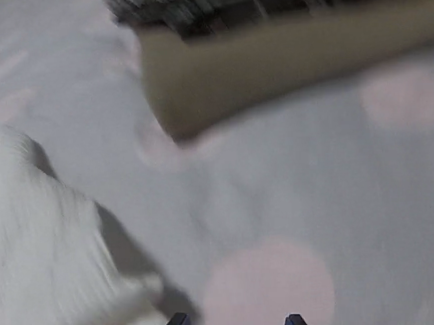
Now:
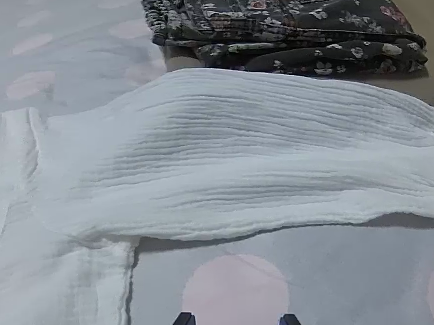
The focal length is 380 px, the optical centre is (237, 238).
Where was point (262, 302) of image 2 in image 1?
[300, 297]
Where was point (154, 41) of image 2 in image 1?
[119, 22]
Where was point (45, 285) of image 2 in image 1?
[49, 322]
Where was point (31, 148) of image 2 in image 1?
[17, 171]
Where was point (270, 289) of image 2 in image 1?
[308, 279]
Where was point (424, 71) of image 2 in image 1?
out of view
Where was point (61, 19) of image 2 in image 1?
[34, 33]
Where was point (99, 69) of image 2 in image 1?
[77, 70]
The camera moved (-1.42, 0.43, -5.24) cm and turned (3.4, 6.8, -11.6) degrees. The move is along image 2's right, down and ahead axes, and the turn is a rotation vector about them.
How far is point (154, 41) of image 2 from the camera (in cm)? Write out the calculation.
In image 1: (119, 22)
Lens distortion: too large to triangulate
Depth by eye ≈ 31.7 cm
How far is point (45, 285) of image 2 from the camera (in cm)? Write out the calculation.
In image 1: (49, 322)
Lens distortion: too large to triangulate
Depth by eye ≈ 25.1 cm
